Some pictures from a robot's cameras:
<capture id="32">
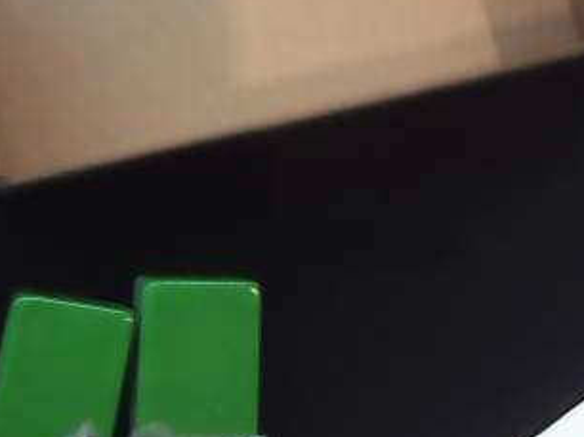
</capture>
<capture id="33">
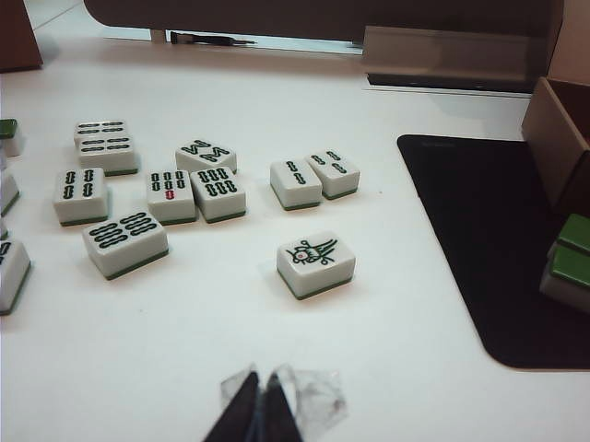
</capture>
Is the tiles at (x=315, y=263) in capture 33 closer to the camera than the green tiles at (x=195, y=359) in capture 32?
nope
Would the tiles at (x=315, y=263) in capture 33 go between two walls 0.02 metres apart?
nope
